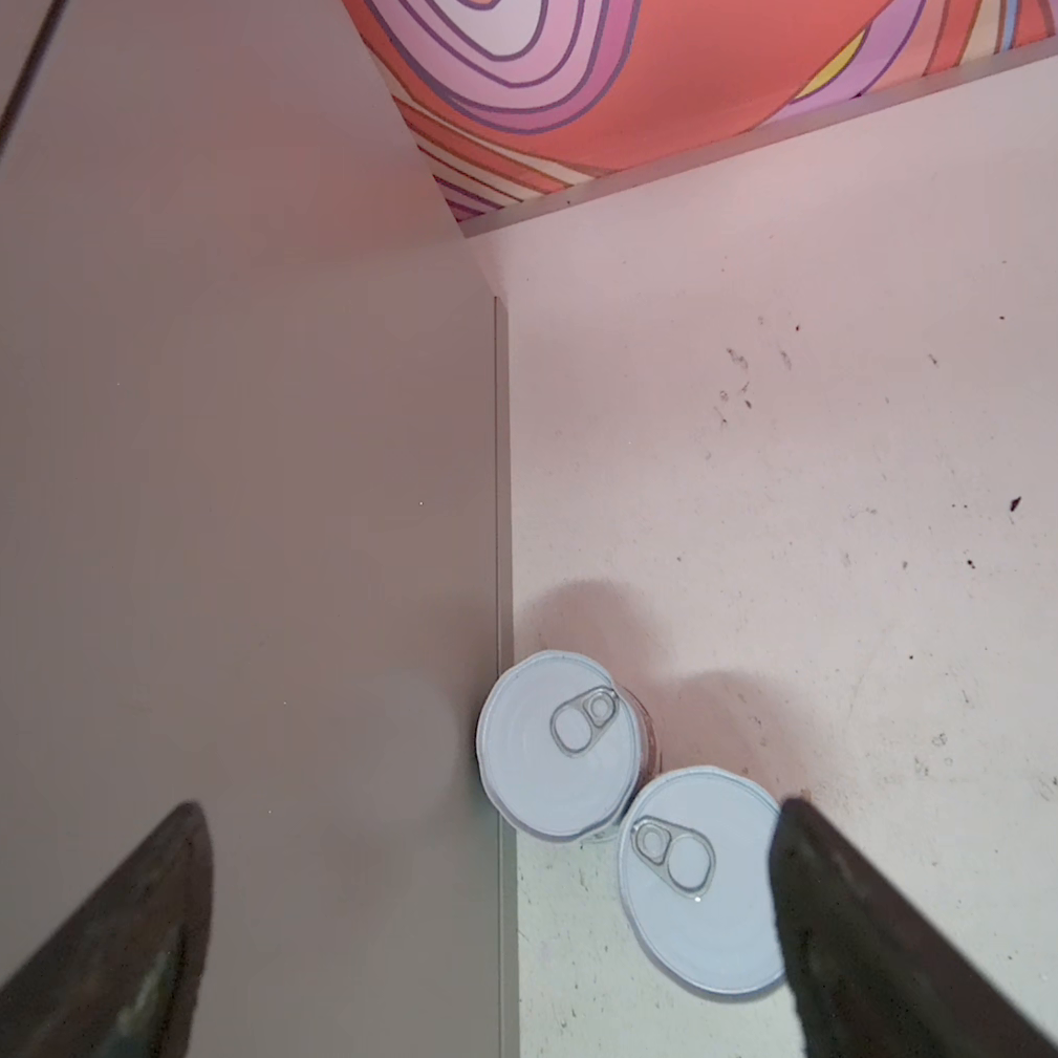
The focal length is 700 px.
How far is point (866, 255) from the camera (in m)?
0.429
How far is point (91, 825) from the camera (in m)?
0.139
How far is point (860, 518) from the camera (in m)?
0.366
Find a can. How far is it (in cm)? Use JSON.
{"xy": [564, 731], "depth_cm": 31.6}
